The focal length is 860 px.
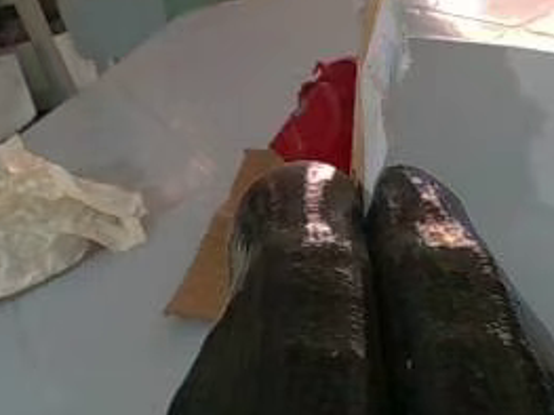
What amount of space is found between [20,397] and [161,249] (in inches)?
3.81

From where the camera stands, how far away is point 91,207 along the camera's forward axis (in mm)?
424

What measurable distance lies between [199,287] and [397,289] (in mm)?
268

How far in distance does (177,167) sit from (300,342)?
0.422m

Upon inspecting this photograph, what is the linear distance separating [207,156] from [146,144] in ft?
0.232

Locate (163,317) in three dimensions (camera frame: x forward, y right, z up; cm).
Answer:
(33.5, -4.4, -4.2)

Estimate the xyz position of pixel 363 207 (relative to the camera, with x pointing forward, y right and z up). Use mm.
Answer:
(87, 9, 0)

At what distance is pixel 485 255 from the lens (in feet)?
0.256

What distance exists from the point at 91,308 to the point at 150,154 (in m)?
0.169

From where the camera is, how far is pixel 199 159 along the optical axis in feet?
1.573

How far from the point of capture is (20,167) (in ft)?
1.455

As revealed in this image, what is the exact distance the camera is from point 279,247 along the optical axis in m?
0.075

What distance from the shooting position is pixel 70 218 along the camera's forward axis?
421 millimetres

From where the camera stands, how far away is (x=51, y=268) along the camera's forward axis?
40.2 cm

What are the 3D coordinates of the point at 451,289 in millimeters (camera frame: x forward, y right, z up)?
(70, 14, -7)

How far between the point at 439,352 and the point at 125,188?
0.420 meters

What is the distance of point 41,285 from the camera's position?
39.5 centimetres

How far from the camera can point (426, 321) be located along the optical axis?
6.8 cm
